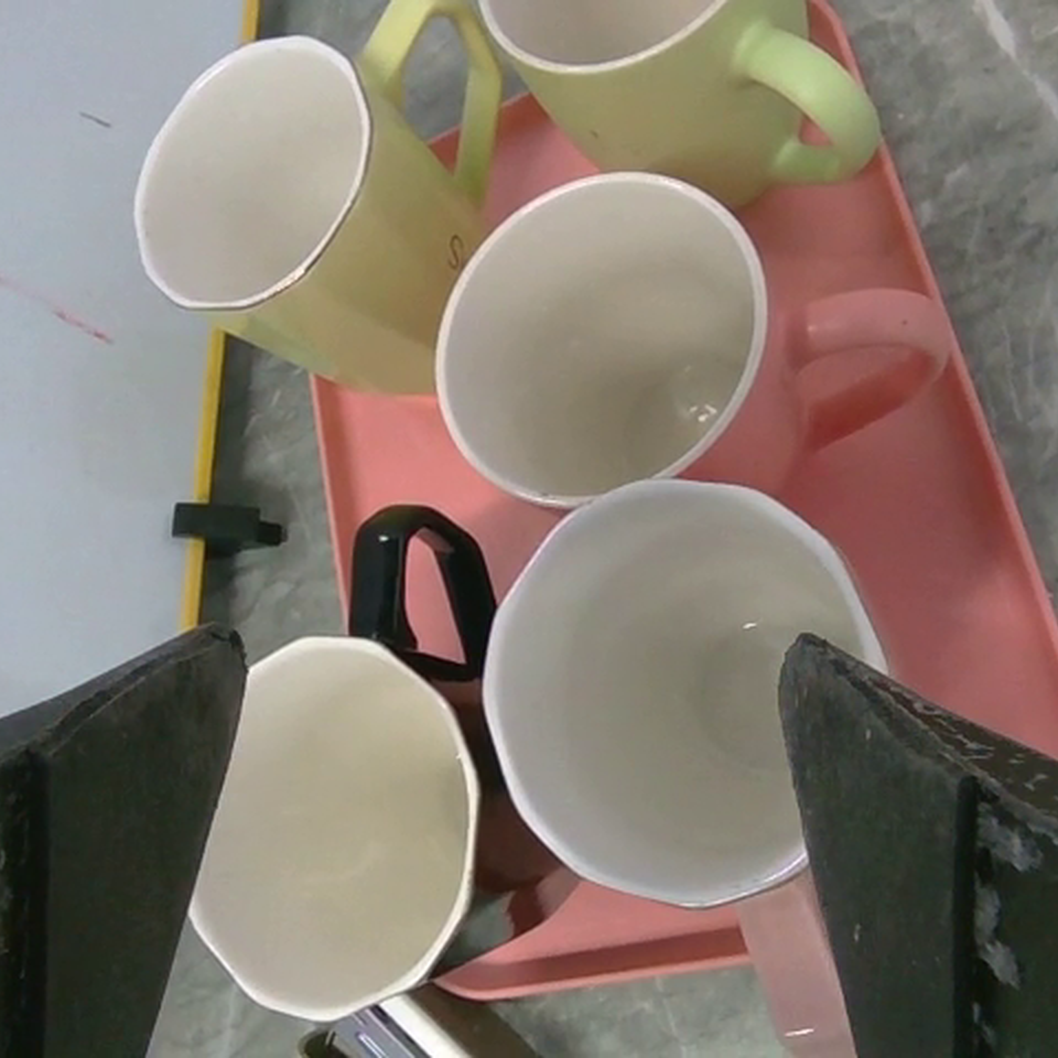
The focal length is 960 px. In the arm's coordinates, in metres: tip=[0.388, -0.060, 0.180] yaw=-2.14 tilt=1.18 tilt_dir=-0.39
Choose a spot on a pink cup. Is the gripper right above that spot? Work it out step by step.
Pink cup: pixel (620, 353)
Spot straight below the gripper: (729, 716)
Gap right in the picture: about -0.020 m
Gap up in the picture: about 0.105 m
Picture right, in the arm's axes = (cos(yaw), sin(yaw)) = (cos(-2.14), sin(-2.14)) = (-0.539, -0.842)
Picture up, in the arm's axes = (-sin(yaw), cos(yaw)) = (0.842, -0.539)
Move = gap right * picture right + gap up * picture up = -0.020 * (-0.539, -0.842) + 0.105 * (0.842, -0.539) = (0.099, -0.040) m
Target = tip + move = (0.388, -0.060) + (0.099, -0.040) = (0.487, -0.100) m
Distance to move = sqrt(0.099^2 + (-0.040)^2) = 0.107 m
Lined up (within 0.02 m)? 0.107 >= 0.02, so no
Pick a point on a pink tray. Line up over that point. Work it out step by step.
Pink tray: pixel (907, 497)
Spot straight below the gripper: (729, 716)
Gap right in the picture: about 0.057 m
Gap up in the picture: about 0.063 m
Picture right, in the arm's axes = (cos(yaw), sin(yaw)) = (cos(-2.14), sin(-2.14)) = (-0.539, -0.842)
Picture up, in the arm's axes = (-sin(yaw), cos(yaw)) = (0.842, -0.539)
Move = gap right * picture right + gap up * picture up = 0.057 * (-0.539, -0.842) + 0.063 * (0.842, -0.539) = (0.022, -0.082) m
Target = tip + move = (0.388, -0.060) + (0.022, -0.082) = (0.410, -0.142) m
Distance to move = sqrt(0.022^2 + (-0.082)^2) = 0.085 m
Already lined up (within 0.02 m)? 0.085 >= 0.02, so no
